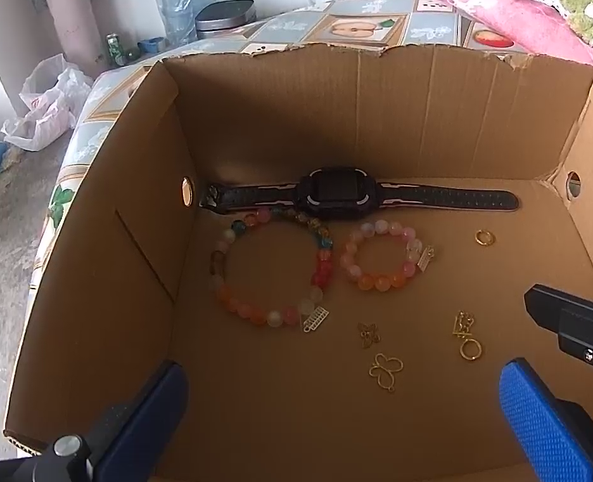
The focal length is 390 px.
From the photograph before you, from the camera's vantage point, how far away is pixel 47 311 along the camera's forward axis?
122mm

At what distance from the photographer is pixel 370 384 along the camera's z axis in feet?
0.674

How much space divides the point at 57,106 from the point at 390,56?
1446 millimetres

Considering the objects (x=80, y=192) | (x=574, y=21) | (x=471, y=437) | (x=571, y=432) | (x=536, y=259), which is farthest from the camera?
(x=574, y=21)

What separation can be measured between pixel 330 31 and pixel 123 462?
0.586 meters

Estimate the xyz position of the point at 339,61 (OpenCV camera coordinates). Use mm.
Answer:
(25, -114, 229)

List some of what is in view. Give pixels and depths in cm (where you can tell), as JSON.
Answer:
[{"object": "open cardboard box", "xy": [381, 109], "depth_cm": 25.5}, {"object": "charm", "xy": [467, 339], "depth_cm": 21.5}, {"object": "smaller bracelet", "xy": [383, 256]}, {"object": "larger bracelet", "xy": [268, 276]}]

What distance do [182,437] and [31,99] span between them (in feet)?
5.355

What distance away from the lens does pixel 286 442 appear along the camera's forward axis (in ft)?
0.621

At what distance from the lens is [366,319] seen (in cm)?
23.1

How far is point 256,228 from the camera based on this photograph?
0.921 feet

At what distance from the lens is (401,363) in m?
0.211

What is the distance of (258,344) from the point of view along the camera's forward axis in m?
0.227

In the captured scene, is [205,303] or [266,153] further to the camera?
[266,153]

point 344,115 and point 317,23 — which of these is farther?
point 317,23

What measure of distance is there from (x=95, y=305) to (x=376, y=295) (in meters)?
0.164

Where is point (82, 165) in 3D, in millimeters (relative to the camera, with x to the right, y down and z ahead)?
(-230, -81, 367)

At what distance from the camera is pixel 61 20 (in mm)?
1331
